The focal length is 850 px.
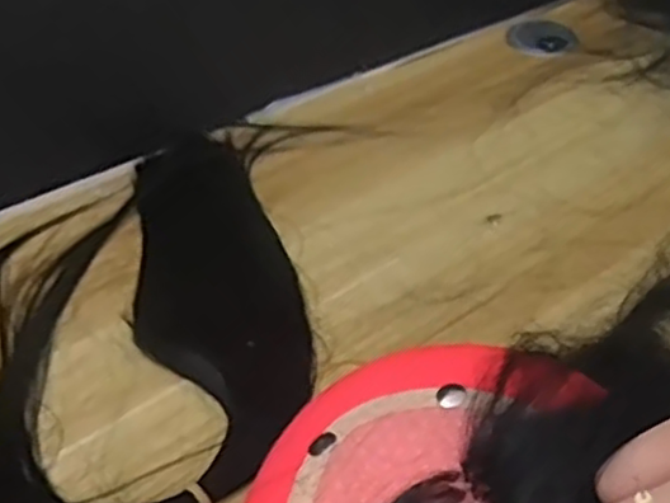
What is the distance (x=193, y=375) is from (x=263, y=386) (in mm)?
37

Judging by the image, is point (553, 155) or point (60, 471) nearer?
point (60, 471)

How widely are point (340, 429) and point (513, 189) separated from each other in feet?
1.028

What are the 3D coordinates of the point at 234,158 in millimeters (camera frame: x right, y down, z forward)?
(-60, -58, 593)

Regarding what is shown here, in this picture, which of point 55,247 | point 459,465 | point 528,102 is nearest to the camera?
point 459,465

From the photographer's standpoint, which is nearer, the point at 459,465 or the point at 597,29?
the point at 459,465

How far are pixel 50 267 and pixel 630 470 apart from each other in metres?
0.385

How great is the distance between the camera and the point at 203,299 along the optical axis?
0.484 metres

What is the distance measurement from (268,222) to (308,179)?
4.6 centimetres

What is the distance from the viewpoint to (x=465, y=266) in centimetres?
48.6

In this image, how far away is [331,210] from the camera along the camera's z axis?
541 mm

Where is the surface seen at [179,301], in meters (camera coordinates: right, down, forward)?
(-0.077, 0.028, 0.483)

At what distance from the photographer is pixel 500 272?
0.480m

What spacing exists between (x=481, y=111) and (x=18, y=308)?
315mm

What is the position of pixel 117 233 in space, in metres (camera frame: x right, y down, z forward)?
(-0.118, -0.008, 0.540)

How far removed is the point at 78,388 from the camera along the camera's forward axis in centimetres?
44.8

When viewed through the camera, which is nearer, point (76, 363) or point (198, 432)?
point (198, 432)

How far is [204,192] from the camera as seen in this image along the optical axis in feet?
1.845

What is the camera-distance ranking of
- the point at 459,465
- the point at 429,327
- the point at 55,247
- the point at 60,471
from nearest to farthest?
the point at 459,465
the point at 60,471
the point at 429,327
the point at 55,247

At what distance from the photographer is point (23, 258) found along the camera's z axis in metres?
0.531

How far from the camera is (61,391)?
0.449m

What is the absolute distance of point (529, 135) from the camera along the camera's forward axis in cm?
58.8

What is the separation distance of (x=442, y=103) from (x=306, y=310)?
0.707ft
